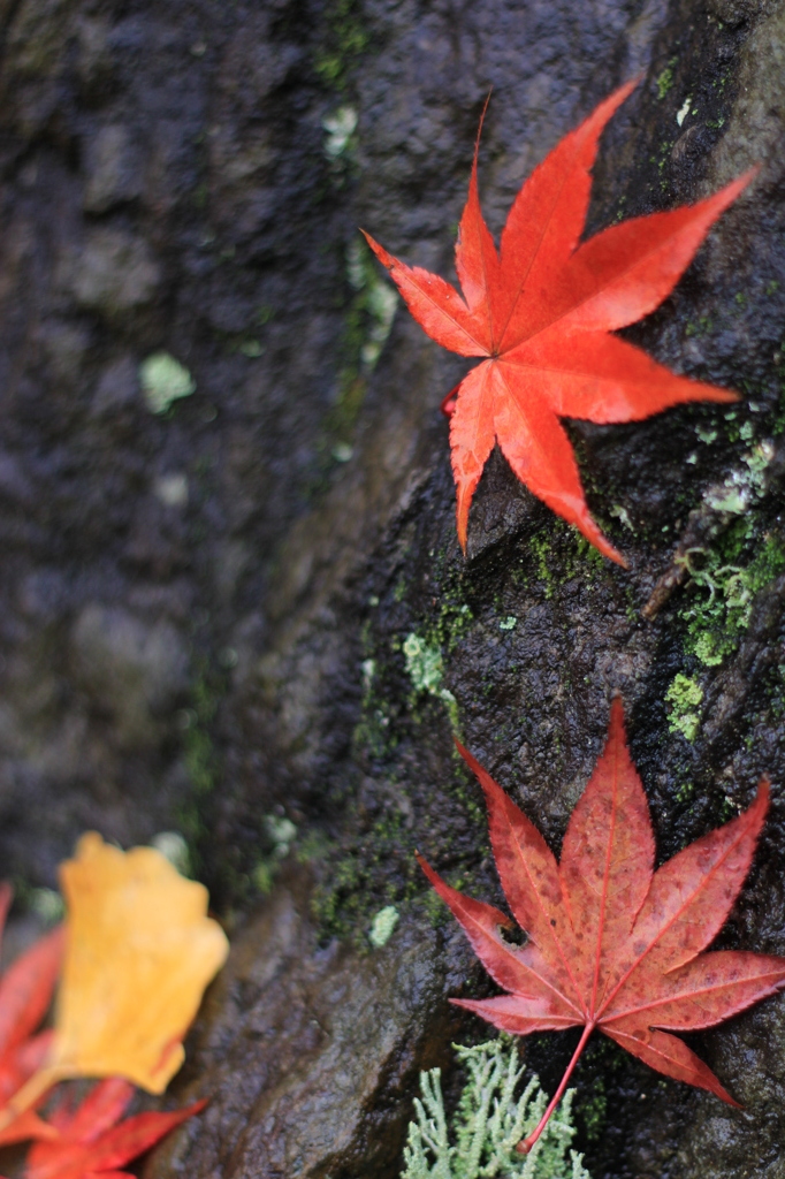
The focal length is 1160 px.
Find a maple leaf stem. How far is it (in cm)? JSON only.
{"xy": [556, 1095], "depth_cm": 17.2}
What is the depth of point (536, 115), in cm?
20.4
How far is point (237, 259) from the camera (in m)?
0.23
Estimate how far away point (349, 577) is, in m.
0.21
